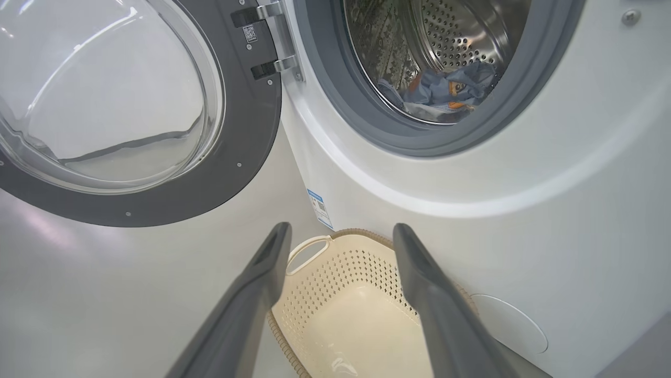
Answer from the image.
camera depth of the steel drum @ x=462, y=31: 55.2 cm.
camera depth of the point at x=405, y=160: 36.9 cm.
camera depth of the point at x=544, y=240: 25.0 cm.
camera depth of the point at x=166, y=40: 33.7 cm.
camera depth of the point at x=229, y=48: 38.2 cm.
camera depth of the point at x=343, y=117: 42.5 cm.
